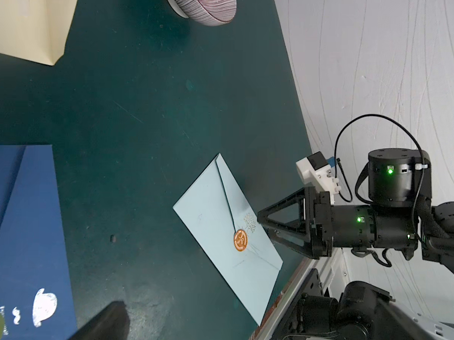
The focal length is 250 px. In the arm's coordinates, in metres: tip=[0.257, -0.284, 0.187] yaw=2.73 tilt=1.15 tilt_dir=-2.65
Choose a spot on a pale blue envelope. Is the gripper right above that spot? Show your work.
Pale blue envelope: pixel (208, 209)
Going straight down, the gripper lands at: (64, 291)
Gap right in the picture ≈ 0.145 m
Gap up in the picture ≈ 0.083 m
Picture right, in the arm's axes = (cos(yaw), sin(yaw)) = (cos(2.73), sin(2.73)) = (-0.916, 0.400)
Picture up, in the arm's axes = (-sin(yaw), cos(yaw)) = (-0.400, -0.916)
Move = gap right × picture right + gap up × picture up = 0.145 × (-0.916, 0.400) + 0.083 × (-0.400, -0.916) = (-0.166, -0.018) m
New position = tip + move = (0.257, -0.284) + (-0.166, -0.018) = (0.091, -0.302) m
Length of the move = √((-0.166)² + (-0.018)²) = 0.167 m
Lined up (within 0.02 m)? 0.167 ≥ 0.02, so no
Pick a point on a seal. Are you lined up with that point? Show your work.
Seal: pixel (241, 240)
Going straight down, the gripper lands at: (64, 291)
Gap right in the picture ≈ 0.214 m
Gap up in the picture ≈ 0.051 m
Picture right, in the arm's axes = (cos(yaw), sin(yaw)) = (cos(2.73), sin(2.73)) = (-0.916, 0.400)
Picture up, in the arm's axes = (-sin(yaw), cos(yaw)) = (-0.400, -0.916)
Move = gap right × picture right + gap up × picture up = 0.214 × (-0.916, 0.400) + 0.051 × (-0.400, -0.916) = (-0.216, 0.039) m
New position = tip + move = (0.257, -0.284) + (-0.216, 0.039) = (0.041, -0.245) m
Length of the move = √((-0.216)² + 0.039²) = 0.219 m
Lined up (within 0.02 m)? 0.219 ≥ 0.02, so no
